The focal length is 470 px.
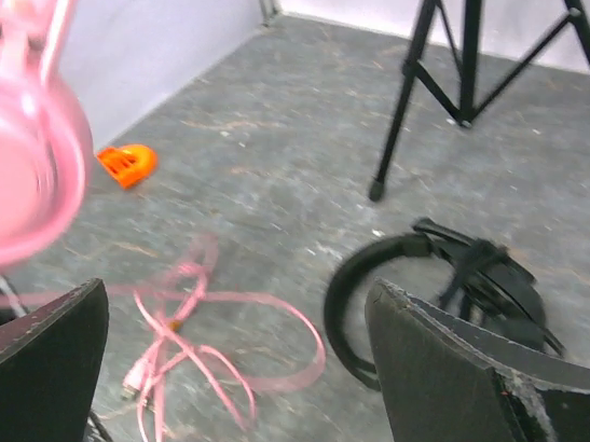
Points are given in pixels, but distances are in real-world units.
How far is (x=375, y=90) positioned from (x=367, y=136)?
0.106 metres

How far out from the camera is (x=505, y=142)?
588 mm

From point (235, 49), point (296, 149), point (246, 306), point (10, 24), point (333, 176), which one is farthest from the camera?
point (235, 49)

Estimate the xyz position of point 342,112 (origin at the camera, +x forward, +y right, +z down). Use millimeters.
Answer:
(695, 67, -157)

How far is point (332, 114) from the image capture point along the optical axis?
0.695 meters

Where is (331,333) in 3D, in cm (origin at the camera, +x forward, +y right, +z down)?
(43.4, 3.3, 10.4)

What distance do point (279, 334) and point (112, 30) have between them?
24.56 inches

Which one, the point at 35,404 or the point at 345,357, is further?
the point at 345,357

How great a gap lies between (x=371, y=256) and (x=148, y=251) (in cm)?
29.1

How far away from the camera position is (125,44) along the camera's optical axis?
81.5 centimetres

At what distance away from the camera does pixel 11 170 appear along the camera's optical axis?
0.196m

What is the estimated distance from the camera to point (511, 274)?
0.396 meters

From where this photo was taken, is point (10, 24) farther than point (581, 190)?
No

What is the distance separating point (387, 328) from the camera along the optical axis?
0.130 m

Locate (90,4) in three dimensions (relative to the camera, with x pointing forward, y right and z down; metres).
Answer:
(0.742, -0.339, -0.358)

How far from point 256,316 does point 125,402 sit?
0.162 metres

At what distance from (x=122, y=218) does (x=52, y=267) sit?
118 mm

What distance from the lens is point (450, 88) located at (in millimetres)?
678

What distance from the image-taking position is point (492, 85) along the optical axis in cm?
66.3

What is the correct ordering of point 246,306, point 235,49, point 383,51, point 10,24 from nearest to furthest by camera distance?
point 10,24 < point 246,306 < point 383,51 < point 235,49

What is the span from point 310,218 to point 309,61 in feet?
1.167

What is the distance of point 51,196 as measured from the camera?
209 mm

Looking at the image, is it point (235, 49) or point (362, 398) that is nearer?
point (362, 398)
